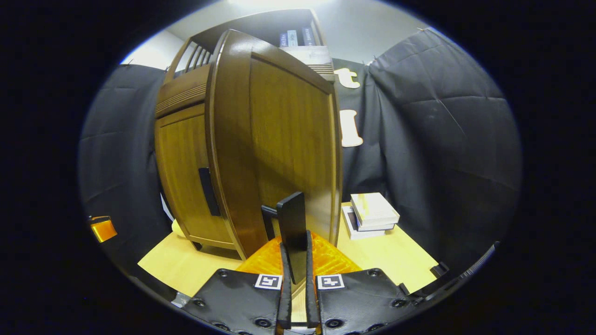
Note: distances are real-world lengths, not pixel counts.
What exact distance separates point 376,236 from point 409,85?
1.01 meters

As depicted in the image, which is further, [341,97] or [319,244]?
[341,97]

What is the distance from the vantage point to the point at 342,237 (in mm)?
562

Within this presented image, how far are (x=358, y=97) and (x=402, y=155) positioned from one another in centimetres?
61.1

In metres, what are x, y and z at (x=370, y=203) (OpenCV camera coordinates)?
(0.342, 0.173, 0.640)

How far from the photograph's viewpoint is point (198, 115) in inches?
11.79

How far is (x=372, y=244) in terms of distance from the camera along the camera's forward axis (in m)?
0.47

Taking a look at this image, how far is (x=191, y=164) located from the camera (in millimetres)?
334

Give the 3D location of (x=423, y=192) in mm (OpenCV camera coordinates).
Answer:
(761, 147, 667)

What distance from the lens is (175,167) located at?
33.4cm

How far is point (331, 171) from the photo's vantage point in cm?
32.3

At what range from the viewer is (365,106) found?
1002mm

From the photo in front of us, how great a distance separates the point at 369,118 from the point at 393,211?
828 mm

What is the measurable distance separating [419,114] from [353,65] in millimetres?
847

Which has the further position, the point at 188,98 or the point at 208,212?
the point at 208,212

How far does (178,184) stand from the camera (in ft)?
1.15

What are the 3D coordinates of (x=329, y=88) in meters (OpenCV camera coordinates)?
(0.066, -0.206, 0.276)

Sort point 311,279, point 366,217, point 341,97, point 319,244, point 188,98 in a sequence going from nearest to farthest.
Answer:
1. point 311,279
2. point 319,244
3. point 188,98
4. point 366,217
5. point 341,97

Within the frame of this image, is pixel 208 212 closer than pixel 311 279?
No

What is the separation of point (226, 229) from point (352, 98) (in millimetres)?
1221

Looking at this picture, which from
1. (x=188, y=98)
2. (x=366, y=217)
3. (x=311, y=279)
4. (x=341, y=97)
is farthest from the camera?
(x=341, y=97)

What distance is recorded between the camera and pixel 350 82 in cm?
98.2

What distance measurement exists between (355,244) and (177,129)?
30.16 inches
